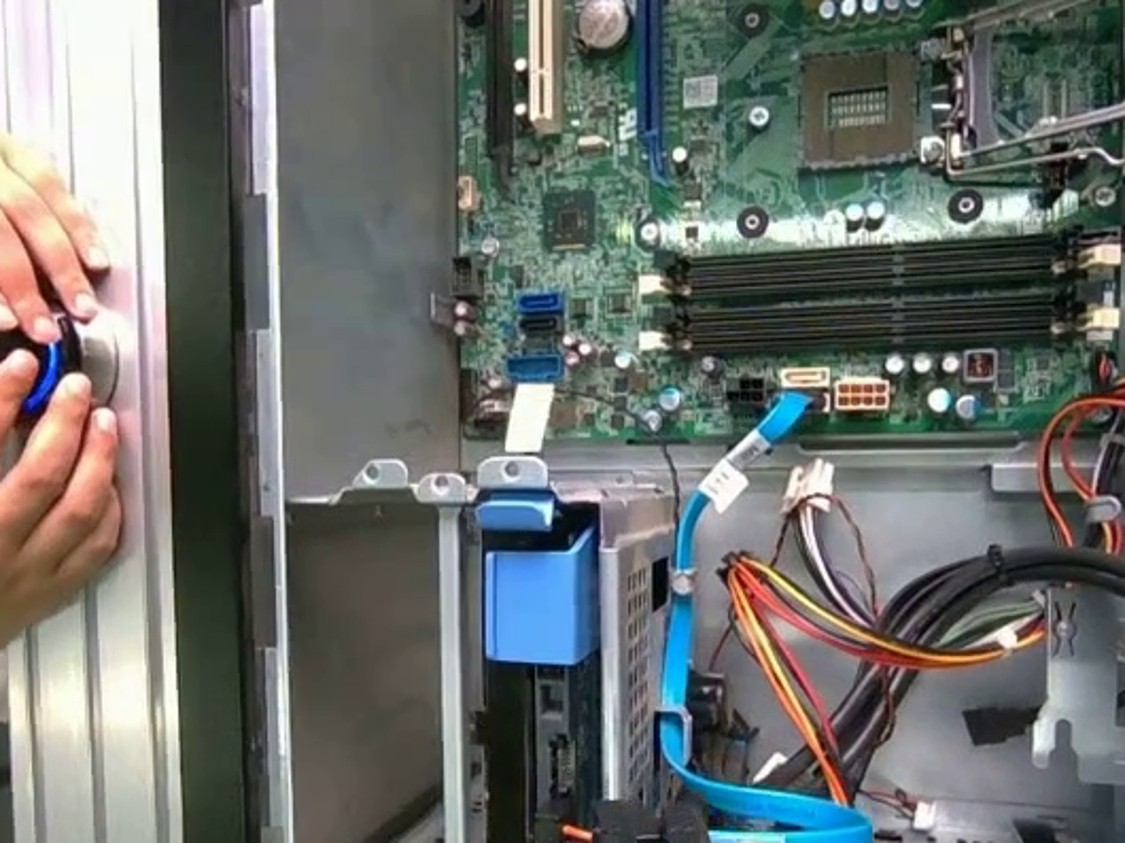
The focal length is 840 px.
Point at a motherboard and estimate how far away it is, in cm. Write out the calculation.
Location: (735, 200)
Edges: (459, 218), (1123, 218)
Apparent size = 1123 − 459 = 664 px
Physical size ≈ 24.6 cm
Distance = focal length × physical size ÷ apparent size = 840 × 24.6 ÷ 664 = 31.1 cm
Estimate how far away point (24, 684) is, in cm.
43.6
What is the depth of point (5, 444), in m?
0.384
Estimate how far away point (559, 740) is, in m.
0.202
